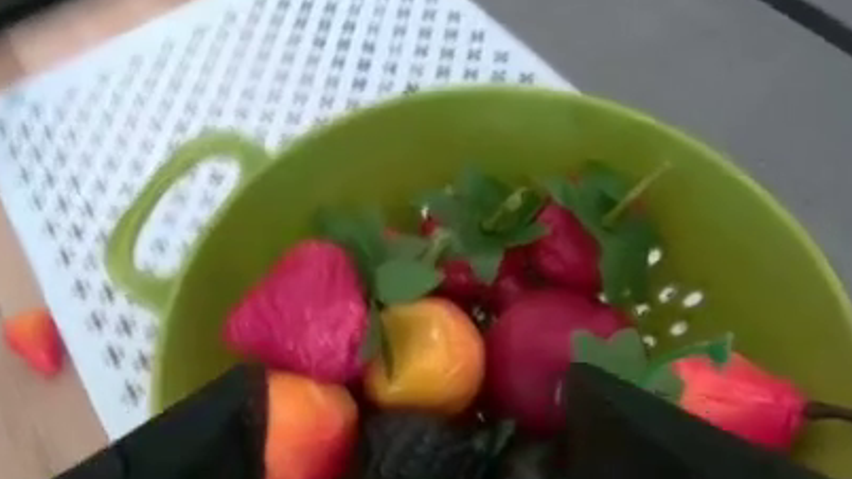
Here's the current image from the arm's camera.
Input: Are the gripper and the green colander aligned to within 4 centimeters?
Output: No.
Input: Tell me the along-axis distance from the gripper's tips to the green colander.
Output: The approach depth from the fingertips to the green colander is about 5.9 centimeters.
